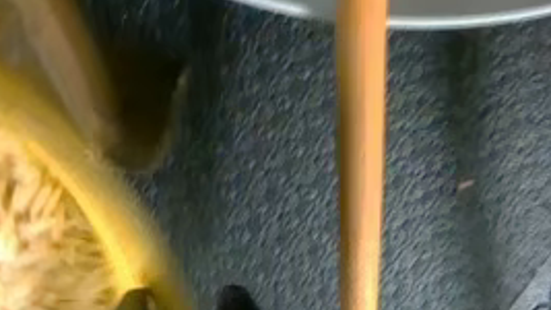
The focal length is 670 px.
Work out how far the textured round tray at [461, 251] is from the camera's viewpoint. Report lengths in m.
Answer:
0.141
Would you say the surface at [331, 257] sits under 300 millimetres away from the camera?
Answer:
Yes.
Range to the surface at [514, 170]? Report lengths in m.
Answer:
0.137
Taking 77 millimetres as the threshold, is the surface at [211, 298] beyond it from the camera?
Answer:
Yes.
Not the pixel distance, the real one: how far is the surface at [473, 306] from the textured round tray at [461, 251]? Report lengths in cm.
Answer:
1.3
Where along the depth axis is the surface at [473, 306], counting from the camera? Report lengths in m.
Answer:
0.145
